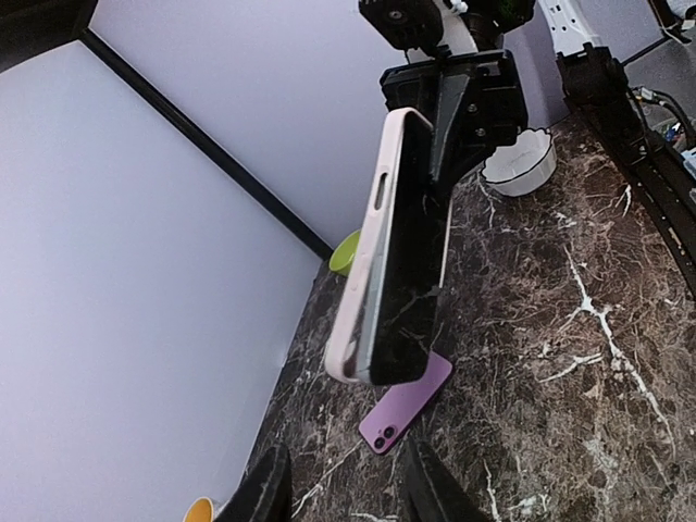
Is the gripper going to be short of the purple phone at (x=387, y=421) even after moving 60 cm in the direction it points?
No.
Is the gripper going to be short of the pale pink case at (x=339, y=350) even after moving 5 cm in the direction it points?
Yes.
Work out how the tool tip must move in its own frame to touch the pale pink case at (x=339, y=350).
Left by 0.3 cm, then down by 2.4 cm, then forward by 8.2 cm.
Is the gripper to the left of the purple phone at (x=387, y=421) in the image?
Yes.
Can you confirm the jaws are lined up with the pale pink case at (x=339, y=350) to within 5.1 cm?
Yes.
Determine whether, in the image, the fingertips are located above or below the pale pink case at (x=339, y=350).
Below.
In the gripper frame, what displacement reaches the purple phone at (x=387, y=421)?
Right by 5.8 cm, then down by 27.8 cm, then forward by 26.1 cm.
